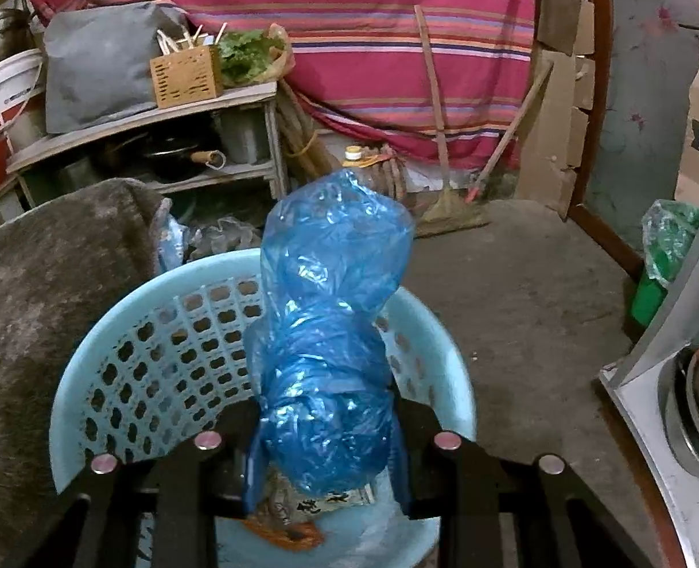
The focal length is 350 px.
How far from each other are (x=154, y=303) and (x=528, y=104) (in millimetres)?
1463

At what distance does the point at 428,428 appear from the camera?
0.084 m

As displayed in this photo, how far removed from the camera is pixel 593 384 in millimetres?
723

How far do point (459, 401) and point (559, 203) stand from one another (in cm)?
149.8

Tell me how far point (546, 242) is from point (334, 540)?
1244 mm

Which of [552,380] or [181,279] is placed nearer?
[181,279]

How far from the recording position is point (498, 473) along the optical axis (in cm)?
6.7

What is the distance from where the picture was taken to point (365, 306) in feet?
0.402

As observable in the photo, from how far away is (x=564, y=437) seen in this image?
0.633 metres

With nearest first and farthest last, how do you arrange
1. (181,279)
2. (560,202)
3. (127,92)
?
(181,279) < (127,92) < (560,202)

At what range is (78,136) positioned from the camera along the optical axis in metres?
0.617

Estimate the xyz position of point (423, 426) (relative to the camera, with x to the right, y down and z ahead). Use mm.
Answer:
(19, 37, 85)

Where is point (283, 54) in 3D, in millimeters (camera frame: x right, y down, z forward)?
(-172, -637, 820)

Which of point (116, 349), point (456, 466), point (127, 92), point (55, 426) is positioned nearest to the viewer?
point (456, 466)

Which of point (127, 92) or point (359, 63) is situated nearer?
point (127, 92)

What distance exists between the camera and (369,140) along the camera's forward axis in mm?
1182

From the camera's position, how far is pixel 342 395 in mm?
87

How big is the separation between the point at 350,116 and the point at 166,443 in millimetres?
1136

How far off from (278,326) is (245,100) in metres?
0.703

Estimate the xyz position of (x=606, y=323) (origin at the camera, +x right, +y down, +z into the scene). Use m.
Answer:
(0.791, 0.121, 0.868)

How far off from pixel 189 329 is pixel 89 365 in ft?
0.313

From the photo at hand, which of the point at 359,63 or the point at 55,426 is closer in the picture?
the point at 55,426

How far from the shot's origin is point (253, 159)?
0.801 m
